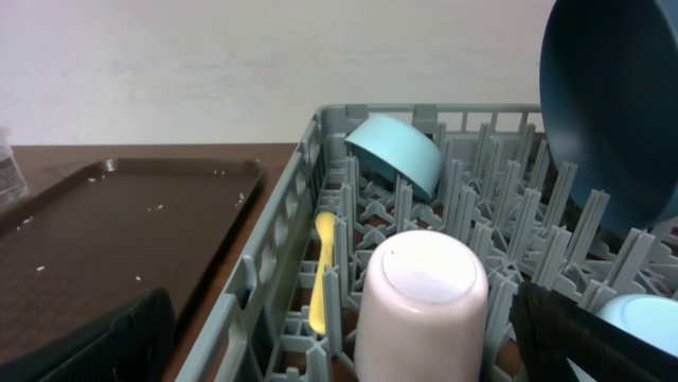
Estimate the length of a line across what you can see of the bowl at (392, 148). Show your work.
Physical size ≈ 10.2 cm
Edge pixels: (356, 128), (439, 175)
Size in pixels = √((439 − 356)² + (175 − 128)²) = 95 px
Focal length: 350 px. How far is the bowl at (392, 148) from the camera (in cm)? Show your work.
Depth = focal length × physical size / size in pixels = 350 × 10.2 / 95 = 37.6 cm
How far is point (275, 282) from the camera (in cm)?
26.3
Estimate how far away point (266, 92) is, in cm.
59.0
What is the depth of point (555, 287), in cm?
29.5
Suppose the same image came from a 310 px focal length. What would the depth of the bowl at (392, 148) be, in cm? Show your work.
Depth = focal length × physical size / size in pixels = 310 × 10.2 / 95 = 33.3 cm
